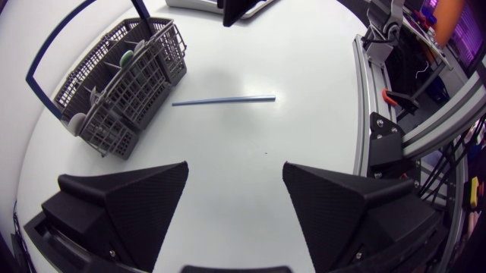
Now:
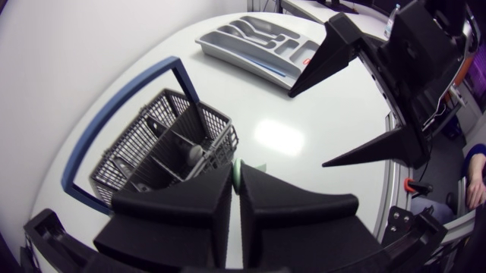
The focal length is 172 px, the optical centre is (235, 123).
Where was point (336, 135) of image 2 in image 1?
[295, 51]
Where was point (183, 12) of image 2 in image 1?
out of view
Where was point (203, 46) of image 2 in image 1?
[167, 1]
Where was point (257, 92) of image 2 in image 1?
[214, 24]
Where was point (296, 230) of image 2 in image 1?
on the gripper
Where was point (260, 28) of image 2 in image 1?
out of view
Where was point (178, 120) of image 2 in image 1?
[130, 33]
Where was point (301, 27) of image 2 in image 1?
out of view
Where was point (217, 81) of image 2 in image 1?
[178, 22]
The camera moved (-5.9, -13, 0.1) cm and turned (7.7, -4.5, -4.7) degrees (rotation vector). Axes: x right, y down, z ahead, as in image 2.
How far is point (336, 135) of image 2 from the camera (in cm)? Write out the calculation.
In image 1: (295, 51)
Lens distortion: too large to triangulate
Depth by eye ≈ 34.9 cm
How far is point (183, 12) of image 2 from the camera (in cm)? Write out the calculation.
In image 1: out of view, so can't triangulate
Depth by eye ≈ 67.7 cm
